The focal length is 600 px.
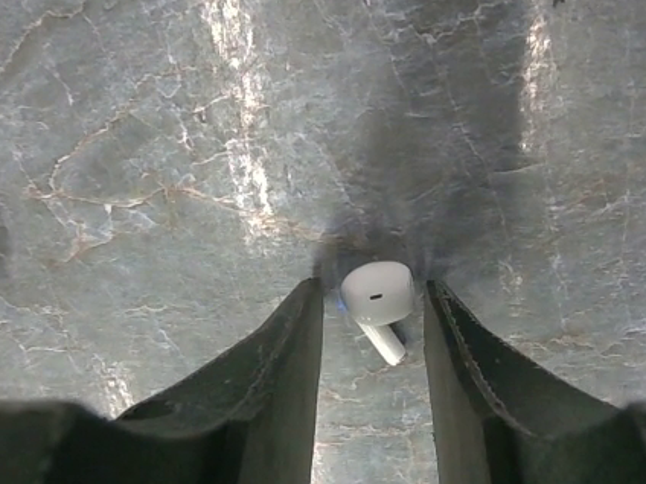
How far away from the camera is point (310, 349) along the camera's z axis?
120 millimetres

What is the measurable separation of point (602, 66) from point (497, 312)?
65 millimetres

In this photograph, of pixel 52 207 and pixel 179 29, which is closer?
pixel 179 29

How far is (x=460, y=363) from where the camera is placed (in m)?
0.092

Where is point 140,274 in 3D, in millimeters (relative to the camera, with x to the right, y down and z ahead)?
(-48, 8, 163)

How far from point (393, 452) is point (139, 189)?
0.344 ft

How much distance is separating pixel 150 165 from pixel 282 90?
3.9 cm

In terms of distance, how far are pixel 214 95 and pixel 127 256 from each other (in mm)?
52

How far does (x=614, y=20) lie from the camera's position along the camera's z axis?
0.369ft

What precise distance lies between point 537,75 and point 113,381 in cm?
14.6

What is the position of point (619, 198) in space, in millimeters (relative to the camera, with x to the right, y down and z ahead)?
(68, -10, 130)

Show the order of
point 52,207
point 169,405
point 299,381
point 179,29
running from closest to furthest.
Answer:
point 169,405, point 299,381, point 179,29, point 52,207

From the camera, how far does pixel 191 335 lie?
171 mm

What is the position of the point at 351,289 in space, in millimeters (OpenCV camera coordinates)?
(7, 11, 145)

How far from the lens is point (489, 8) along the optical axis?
0.116m

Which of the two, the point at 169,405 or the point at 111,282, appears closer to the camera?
the point at 169,405

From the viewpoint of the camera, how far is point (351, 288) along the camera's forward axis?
145 millimetres

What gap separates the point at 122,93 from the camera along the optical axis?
0.139 meters

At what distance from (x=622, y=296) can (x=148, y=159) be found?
12.0 cm

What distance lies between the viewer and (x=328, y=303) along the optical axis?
6.21 inches

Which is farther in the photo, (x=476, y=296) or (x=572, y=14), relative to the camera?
(x=476, y=296)

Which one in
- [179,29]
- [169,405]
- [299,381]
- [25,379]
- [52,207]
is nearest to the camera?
[169,405]

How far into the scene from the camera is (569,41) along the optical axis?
4.56 inches
